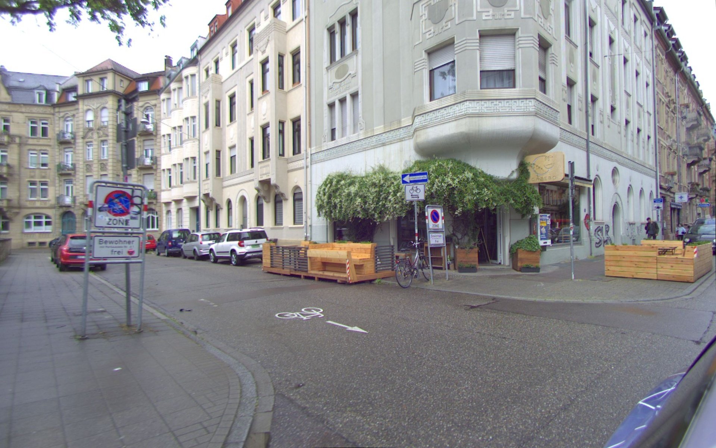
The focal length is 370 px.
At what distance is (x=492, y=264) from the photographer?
41.5 ft

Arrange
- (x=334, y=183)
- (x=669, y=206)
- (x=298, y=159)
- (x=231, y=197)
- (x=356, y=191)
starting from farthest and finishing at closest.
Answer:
1. (x=669, y=206)
2. (x=231, y=197)
3. (x=298, y=159)
4. (x=334, y=183)
5. (x=356, y=191)

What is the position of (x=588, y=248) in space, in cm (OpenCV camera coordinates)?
(1006, 117, 1586)

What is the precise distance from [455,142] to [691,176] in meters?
40.3

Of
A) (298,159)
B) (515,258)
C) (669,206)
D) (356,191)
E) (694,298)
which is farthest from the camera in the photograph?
(669,206)

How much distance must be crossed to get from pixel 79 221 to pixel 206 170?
25.7m

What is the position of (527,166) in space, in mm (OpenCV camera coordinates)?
(5584, -1650, 11898)

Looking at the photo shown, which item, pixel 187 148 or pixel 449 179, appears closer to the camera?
pixel 449 179

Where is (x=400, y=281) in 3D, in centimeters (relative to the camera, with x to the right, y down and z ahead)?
(123, 156, 969)

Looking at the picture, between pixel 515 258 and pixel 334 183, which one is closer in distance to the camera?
pixel 515 258

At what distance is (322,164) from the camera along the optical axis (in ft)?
59.9

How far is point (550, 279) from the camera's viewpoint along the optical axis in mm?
10022

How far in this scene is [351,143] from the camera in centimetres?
1655

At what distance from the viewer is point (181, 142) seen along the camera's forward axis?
109 ft

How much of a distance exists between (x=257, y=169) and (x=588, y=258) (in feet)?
56.7

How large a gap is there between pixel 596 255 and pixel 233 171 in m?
23.0

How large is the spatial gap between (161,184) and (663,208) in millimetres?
43801

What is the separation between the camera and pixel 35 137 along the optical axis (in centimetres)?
4440

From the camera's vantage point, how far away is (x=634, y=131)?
73.0ft

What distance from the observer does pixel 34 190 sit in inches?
1761

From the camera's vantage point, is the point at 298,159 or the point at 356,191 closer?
the point at 356,191

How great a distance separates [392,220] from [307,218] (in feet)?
19.2

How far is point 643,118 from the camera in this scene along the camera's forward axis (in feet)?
78.2
